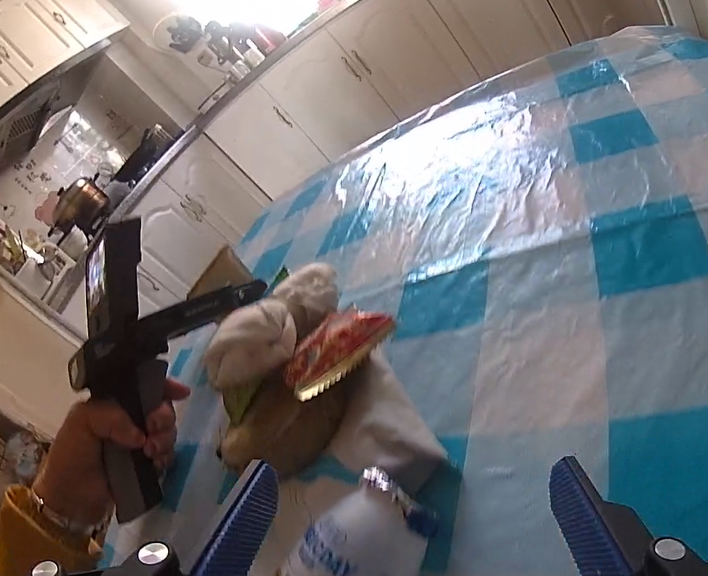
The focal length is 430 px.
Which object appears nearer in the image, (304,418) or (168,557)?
(168,557)

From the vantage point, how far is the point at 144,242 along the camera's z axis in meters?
1.57

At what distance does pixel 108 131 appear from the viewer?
6.858 ft

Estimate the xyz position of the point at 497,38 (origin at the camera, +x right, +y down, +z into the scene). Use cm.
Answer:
(51.1, -101.1, 140.4)

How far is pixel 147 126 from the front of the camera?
220.1cm

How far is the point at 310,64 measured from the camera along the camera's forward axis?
5.414 feet

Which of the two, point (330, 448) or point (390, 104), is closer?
point (330, 448)

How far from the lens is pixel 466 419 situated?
162mm

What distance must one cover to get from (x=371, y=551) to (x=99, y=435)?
236mm

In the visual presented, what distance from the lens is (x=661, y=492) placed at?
0.09 m

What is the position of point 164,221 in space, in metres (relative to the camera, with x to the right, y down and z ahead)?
(-0.806, -0.302, 1.671)

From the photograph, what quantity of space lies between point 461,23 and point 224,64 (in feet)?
4.23

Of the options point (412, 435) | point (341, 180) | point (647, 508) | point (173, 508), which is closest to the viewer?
point (647, 508)

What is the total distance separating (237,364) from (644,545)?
170mm

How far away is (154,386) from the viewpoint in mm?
285

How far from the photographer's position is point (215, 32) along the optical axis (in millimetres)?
1911

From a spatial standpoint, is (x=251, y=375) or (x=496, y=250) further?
(x=496, y=250)

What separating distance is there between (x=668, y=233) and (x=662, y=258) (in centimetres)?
1.6

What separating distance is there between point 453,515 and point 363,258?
0.670 feet

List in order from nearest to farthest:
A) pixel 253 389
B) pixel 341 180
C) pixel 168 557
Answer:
pixel 168 557 < pixel 253 389 < pixel 341 180

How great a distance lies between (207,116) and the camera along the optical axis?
76.72 inches

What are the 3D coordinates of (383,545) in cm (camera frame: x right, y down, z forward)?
(0.7, 7.4, 10.7)

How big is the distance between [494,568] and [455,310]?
127 mm
